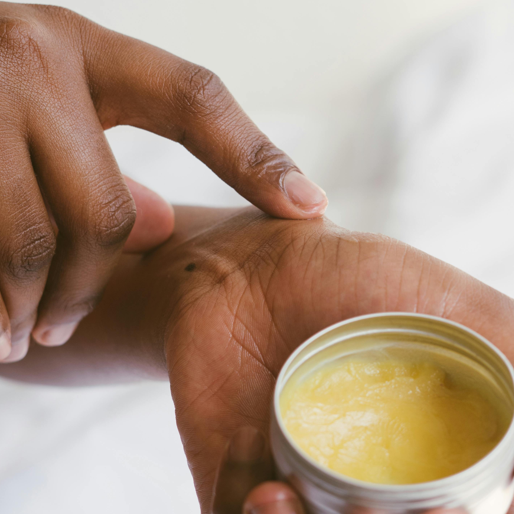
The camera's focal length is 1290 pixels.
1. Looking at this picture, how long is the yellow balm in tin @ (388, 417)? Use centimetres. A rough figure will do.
Best guess, 7 cm.
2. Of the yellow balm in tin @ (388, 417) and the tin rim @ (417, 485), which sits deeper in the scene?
Probably the yellow balm in tin.
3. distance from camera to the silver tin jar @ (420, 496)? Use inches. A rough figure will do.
13 in, roughly.
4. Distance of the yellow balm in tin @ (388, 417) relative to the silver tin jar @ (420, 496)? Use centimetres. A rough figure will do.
Straight line: 6 cm.
